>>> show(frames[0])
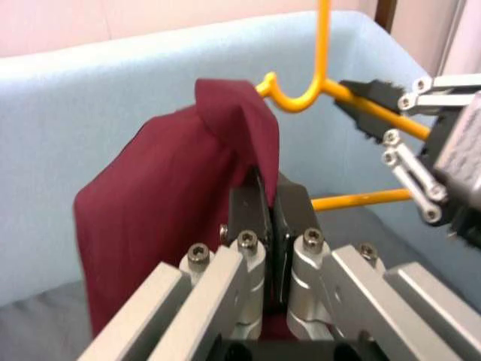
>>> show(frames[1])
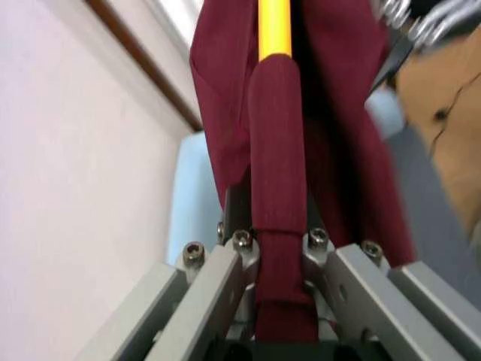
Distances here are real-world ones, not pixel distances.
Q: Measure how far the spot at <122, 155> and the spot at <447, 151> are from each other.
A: 1311 mm
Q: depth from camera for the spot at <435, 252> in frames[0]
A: 500 mm
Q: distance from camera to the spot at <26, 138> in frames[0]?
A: 467 mm
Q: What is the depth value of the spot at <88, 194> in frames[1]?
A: 546 mm
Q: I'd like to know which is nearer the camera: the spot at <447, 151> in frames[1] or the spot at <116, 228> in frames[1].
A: the spot at <116, 228> in frames[1]
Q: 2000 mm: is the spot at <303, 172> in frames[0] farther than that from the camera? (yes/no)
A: no
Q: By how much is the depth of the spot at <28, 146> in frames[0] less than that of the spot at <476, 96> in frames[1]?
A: 617 mm
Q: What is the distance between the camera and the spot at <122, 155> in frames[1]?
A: 675 mm
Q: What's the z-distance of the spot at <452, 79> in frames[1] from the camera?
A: 1160 mm
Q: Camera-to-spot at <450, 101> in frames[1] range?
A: 1131 mm
